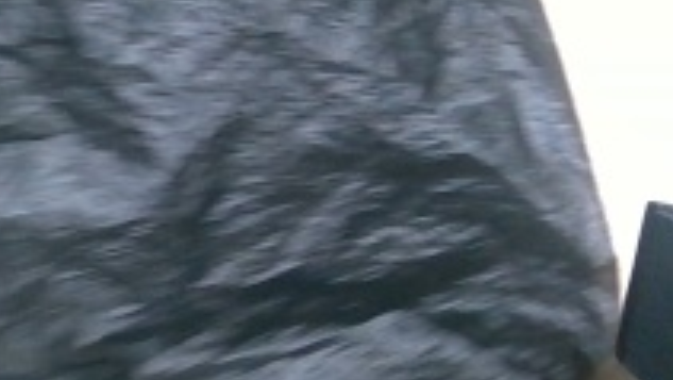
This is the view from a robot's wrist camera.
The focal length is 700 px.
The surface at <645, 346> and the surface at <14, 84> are 122 millimetres apart.
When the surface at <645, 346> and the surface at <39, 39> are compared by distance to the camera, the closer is the surface at <645, 346>.
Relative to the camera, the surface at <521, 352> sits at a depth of 126 millimetres.
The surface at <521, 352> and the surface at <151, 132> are 79 millimetres apart.
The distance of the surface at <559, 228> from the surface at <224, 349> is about 66 millimetres.
